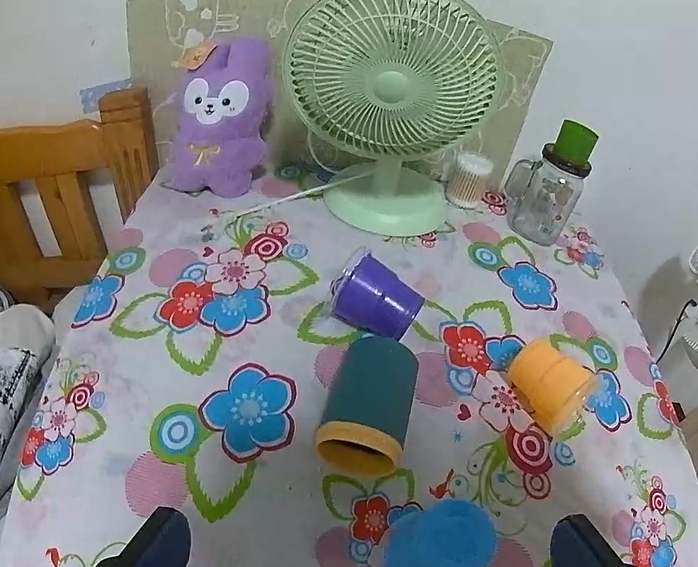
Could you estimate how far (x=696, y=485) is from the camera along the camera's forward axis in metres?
0.342

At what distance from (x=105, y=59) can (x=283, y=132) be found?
0.317 metres

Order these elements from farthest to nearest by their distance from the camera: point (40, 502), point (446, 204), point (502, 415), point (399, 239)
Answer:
1. point (446, 204)
2. point (399, 239)
3. point (502, 415)
4. point (40, 502)

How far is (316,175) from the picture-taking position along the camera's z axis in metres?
0.663

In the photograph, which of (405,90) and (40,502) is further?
(405,90)

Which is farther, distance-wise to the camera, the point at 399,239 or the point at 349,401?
the point at 399,239

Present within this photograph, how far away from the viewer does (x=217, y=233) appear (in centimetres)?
53.7

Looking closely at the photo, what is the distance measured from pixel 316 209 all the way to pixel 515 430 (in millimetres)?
383

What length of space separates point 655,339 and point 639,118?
67.1 cm

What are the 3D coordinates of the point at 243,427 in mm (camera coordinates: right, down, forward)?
(-92, 120, 351)

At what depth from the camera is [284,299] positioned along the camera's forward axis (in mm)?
467

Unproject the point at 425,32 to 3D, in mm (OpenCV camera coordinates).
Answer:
(65, -238, 352)

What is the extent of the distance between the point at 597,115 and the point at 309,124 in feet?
1.562

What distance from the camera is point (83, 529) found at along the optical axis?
0.859 feet

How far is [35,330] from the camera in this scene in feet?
1.871

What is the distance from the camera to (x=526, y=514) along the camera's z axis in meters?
0.313

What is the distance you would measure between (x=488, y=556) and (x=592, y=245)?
22.90 inches

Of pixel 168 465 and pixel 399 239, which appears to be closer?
pixel 168 465

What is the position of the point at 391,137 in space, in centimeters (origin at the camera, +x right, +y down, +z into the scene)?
(4.3, -15.7, 44.6)

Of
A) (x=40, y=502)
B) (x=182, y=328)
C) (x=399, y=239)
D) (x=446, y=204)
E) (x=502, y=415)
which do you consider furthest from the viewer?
(x=446, y=204)

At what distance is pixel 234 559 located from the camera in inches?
10.51

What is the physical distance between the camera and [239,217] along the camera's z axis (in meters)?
0.567

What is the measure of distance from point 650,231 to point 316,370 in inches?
30.12
